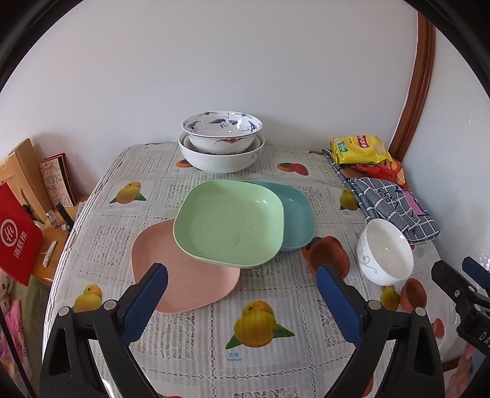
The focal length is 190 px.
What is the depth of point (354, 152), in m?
0.43
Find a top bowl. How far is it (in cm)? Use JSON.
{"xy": [218, 132], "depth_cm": 45.5}
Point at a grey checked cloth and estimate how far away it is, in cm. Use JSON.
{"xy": [380, 198], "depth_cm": 32.7}
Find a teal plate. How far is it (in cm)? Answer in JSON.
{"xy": [298, 214], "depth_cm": 33.3}
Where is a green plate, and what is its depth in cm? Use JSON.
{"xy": [227, 223], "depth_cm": 27.6}
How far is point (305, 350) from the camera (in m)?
0.18
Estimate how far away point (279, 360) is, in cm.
17.5
